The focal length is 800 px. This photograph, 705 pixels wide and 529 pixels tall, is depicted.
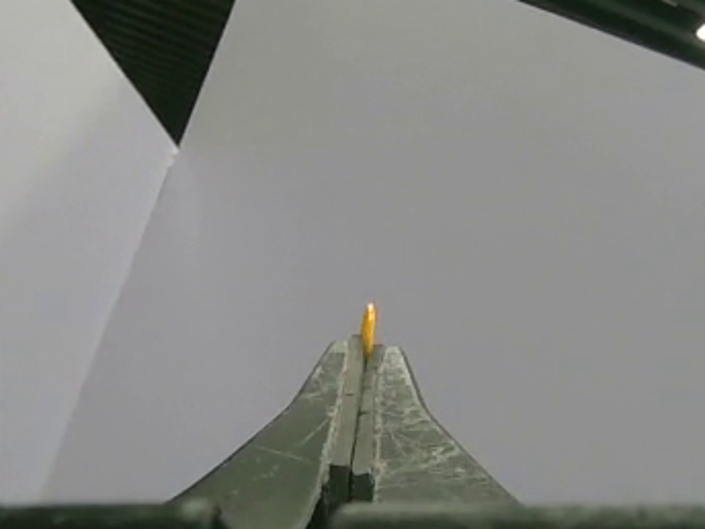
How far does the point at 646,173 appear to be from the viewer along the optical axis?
2.519 ft

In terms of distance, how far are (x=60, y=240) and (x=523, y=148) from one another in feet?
1.398

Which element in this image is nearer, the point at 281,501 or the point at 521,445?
the point at 281,501

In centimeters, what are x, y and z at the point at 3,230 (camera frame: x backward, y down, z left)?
(-53.2, -2.2, 22.6)

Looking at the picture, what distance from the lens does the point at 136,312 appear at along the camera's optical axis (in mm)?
751

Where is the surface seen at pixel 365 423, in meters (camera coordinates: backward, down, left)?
(-0.102, 0.020, -0.002)

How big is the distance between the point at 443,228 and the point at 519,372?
0.498 feet

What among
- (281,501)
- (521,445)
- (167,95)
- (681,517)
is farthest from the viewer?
(167,95)

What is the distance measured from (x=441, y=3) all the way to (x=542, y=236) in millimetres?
254

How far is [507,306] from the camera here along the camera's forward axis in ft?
2.449

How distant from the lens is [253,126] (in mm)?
773

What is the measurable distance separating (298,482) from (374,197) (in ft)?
2.243

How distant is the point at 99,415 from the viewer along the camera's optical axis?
738 millimetres

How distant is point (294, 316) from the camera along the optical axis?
74.9 cm

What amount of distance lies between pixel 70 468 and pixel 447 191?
0.426m

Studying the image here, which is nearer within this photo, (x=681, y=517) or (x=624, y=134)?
(x=681, y=517)

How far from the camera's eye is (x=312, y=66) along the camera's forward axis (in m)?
0.784

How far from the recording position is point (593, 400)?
0.734 meters

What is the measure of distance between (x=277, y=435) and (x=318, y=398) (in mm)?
15

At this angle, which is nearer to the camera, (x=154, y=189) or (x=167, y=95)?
(x=154, y=189)

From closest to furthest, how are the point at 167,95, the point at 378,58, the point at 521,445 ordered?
the point at 521,445, the point at 378,58, the point at 167,95

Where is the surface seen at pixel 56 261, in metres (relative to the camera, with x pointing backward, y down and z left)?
(-0.621, -0.002, 0.223)

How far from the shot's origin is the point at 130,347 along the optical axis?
0.747 m
